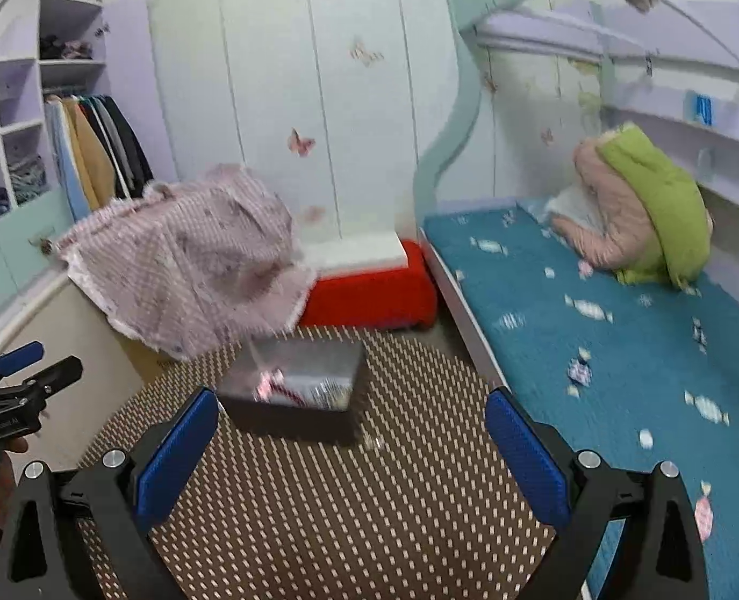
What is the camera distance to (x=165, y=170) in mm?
1251

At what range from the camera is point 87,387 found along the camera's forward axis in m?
0.77

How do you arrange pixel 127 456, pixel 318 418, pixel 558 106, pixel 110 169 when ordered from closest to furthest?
1. pixel 127 456
2. pixel 318 418
3. pixel 110 169
4. pixel 558 106

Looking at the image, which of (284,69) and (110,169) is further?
(284,69)

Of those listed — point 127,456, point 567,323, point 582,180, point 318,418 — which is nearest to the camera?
point 127,456

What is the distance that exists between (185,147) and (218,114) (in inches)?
8.93

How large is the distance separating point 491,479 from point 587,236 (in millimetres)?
1168

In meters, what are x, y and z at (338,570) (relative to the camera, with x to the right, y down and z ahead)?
(-0.021, 0.220, 0.201)

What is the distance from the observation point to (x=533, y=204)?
1.47 meters

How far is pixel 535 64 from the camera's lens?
3.838ft

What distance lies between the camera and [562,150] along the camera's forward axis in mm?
1411

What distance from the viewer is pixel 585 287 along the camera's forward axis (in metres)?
0.96

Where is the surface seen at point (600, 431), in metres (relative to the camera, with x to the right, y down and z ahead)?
(0.486, 0.273, 0.528)

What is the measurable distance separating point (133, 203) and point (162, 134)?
0.47m

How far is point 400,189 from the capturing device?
1.51 m

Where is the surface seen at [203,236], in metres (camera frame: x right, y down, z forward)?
(-0.492, -0.190, 0.890)

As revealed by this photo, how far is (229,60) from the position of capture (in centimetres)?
109.3

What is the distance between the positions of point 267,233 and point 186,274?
17.76 inches

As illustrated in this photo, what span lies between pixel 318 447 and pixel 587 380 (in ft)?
2.17

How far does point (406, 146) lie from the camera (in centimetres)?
140.1

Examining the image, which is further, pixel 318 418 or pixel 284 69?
pixel 284 69

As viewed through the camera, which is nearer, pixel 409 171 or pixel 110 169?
pixel 110 169

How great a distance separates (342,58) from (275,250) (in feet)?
2.95
